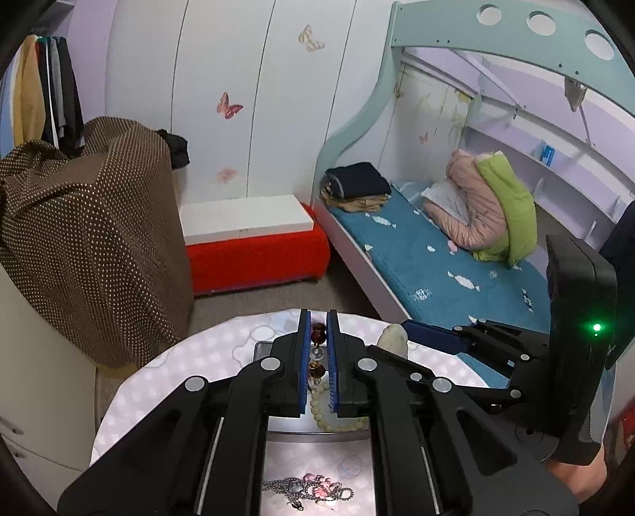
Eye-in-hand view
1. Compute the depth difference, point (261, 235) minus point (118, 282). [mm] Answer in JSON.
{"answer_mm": 655}
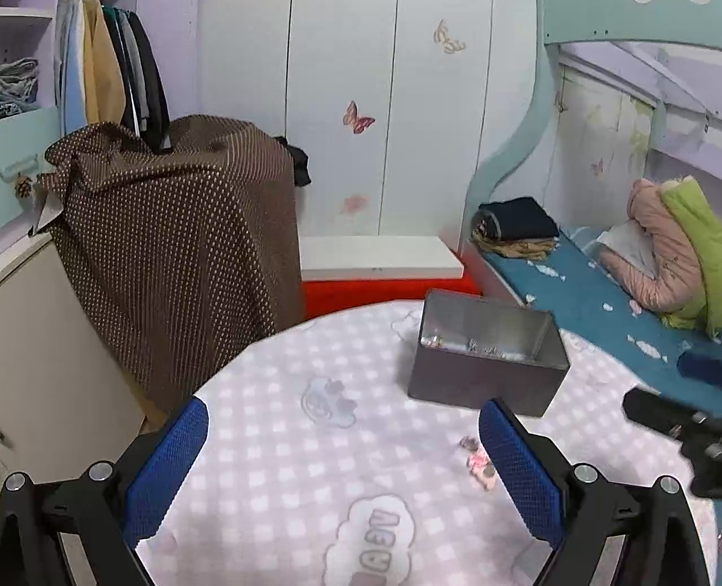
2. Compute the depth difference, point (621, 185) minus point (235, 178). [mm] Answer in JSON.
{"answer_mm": 808}
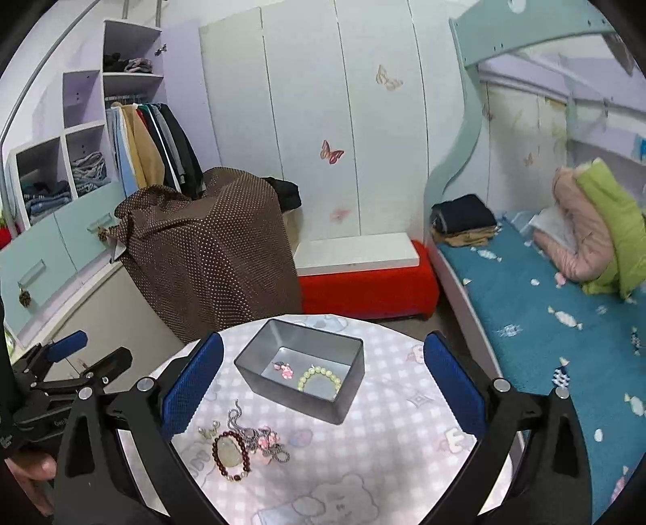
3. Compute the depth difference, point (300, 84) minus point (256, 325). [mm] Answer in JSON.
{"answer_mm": 587}
